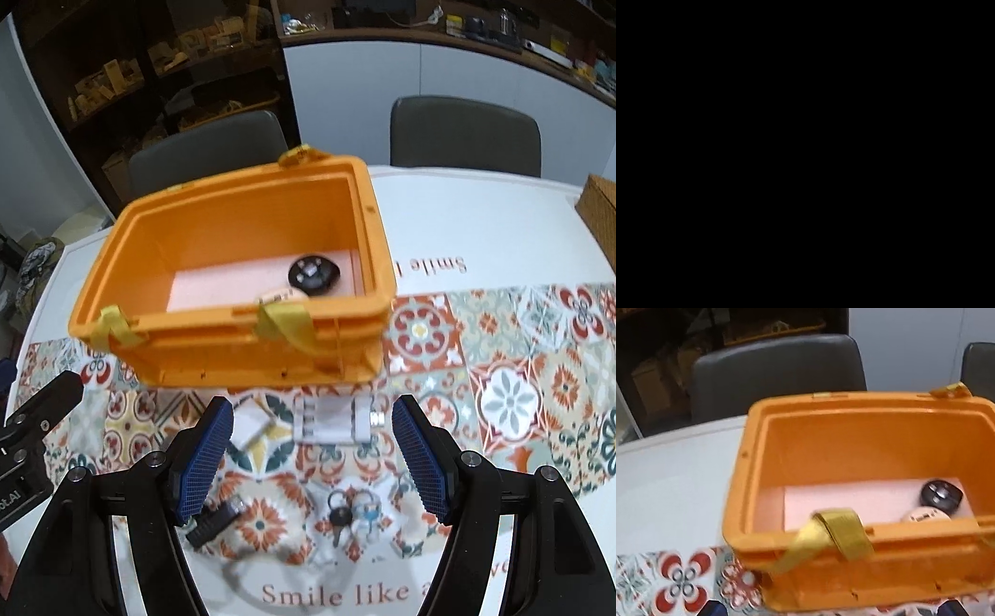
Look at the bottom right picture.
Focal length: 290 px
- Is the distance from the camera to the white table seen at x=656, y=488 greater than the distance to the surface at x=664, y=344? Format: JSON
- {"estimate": false}
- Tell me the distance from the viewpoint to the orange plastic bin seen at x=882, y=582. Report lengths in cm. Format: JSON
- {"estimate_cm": 26.1}
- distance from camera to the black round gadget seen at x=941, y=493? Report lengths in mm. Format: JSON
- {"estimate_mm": 337}
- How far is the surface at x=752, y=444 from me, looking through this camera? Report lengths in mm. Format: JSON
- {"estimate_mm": 271}
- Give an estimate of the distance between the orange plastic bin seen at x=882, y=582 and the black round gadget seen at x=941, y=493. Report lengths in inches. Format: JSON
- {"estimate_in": 5.8}
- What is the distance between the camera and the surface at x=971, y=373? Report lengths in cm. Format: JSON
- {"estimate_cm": 53.4}
